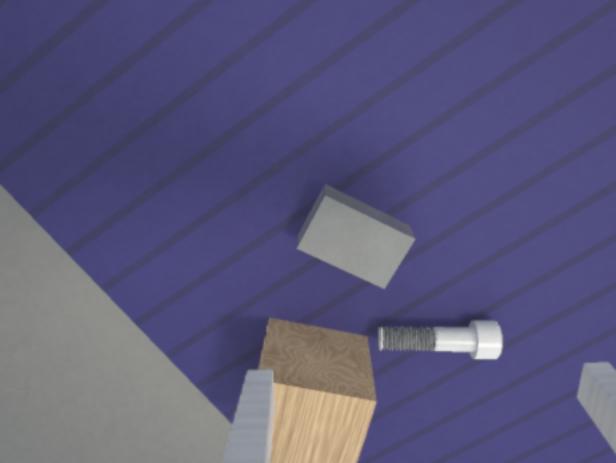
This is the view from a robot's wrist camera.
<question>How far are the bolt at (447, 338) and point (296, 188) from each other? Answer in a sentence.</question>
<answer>In the real scene, the bolt at (447, 338) and point (296, 188) are separated by 3.4 inches, point to point.</answer>
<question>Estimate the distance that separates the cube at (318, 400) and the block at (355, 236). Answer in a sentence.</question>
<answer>Taking depth into account, the cube at (318, 400) and the block at (355, 236) are 2.4 inches apart.</answer>
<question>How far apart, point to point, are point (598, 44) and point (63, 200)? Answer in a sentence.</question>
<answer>Taking depth into account, point (598, 44) and point (63, 200) are 8.0 inches apart.</answer>
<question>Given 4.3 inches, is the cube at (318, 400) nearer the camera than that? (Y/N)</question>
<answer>N</answer>
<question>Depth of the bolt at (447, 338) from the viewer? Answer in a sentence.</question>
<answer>The bolt at (447, 338) lies at roughly 8.8 inches from the camera.</answer>
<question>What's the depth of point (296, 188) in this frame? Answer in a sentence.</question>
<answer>Along the camera's viewing axis, point (296, 188) is 8.4 inches out.</answer>
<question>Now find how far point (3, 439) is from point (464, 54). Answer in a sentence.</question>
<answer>Measured in 3D, the distance from point (464, 54) to point (3, 439) is 10.3 inches.</answer>
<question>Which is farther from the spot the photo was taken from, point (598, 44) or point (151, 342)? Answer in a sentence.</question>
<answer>Comparing how far point (598, 44) and point (151, 342) are from the camera, the farther is point (151, 342).</answer>
